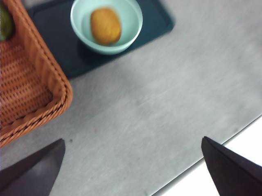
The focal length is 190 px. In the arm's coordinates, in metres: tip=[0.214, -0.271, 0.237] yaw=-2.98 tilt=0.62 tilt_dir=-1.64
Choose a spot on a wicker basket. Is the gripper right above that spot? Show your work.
Wicker basket: at (24, 81)
Where the gripper would land: (115, 143)
Error right in the picture ≈ -0.156 m
Error up in the picture ≈ 0.105 m
Picture right, in the arm's axes = (cos(yaw), sin(yaw)) = (cos(-2.98), sin(-2.98)) = (-0.987, -0.161)
Picture up, in the arm's axes = (-sin(yaw), cos(yaw)) = (0.161, -0.987)
Move = error right × picture right + error up × picture up = -0.156 × (-0.987, -0.161) + 0.105 × (0.161, -0.987) = (0.171, -0.079) m
Target = tip + move = (0.214, -0.271) + (0.171, -0.079) = (0.385, -0.350) m
Length of the move = √(0.171² + (-0.079)²) = 0.188 m
Lined up (within 0.02 m)? 0.188 ≥ 0.02, so no
